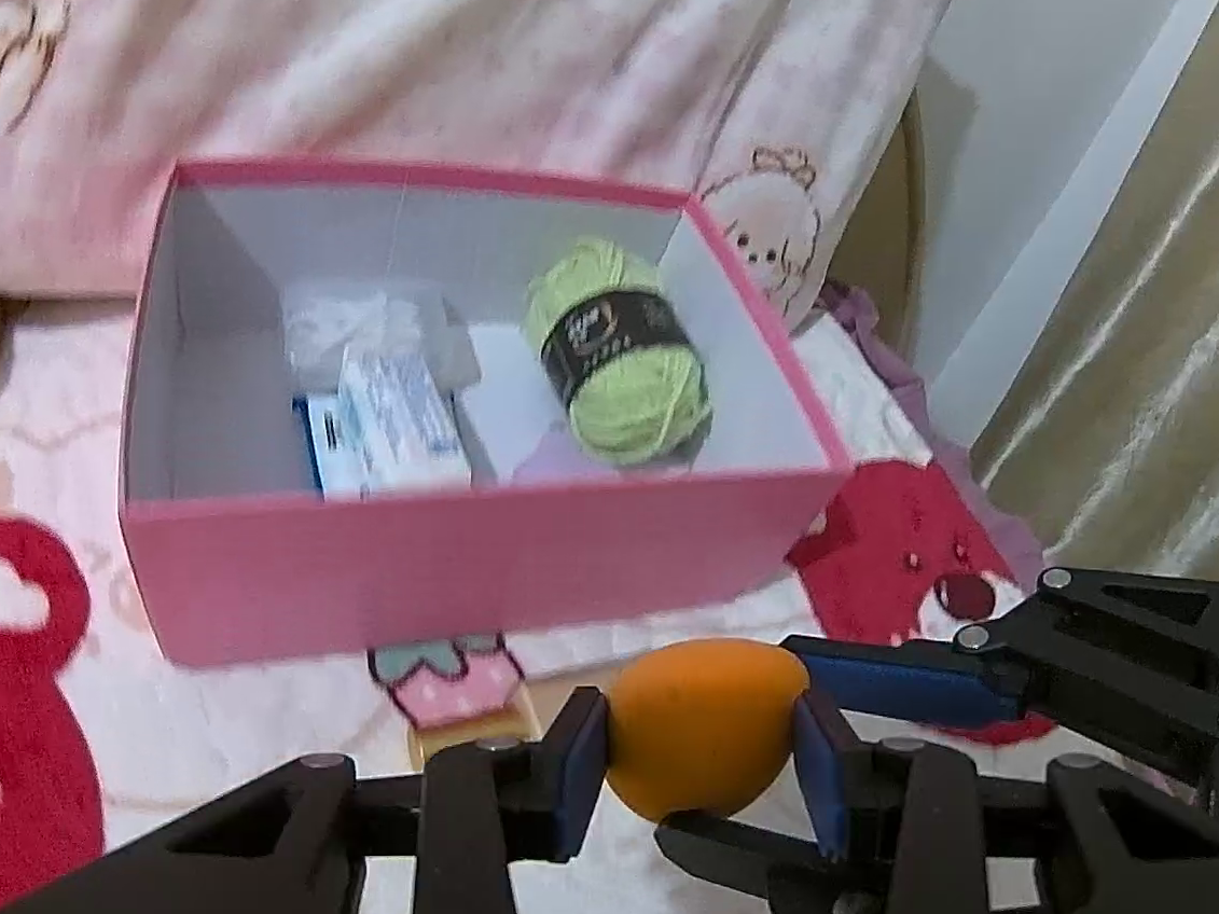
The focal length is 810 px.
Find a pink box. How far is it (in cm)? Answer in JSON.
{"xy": [248, 564], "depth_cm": 23.3}
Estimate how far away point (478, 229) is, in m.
0.393
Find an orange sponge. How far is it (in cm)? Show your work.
Location: (697, 710)
Edges: (708, 639), (708, 811)
Span in pixels = 811 - 639 = 172 px
Physical span ≈ 3.5 cm
Distance = focal length · physical span / span in pixels = 810 · 3.5 / 172 = 16.5 cm
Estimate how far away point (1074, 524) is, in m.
0.804
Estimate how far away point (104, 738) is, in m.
0.239
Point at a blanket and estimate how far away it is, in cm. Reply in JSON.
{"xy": [716, 24], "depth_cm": 39.4}
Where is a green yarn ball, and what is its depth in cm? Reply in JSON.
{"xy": [643, 403], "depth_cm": 38.5}
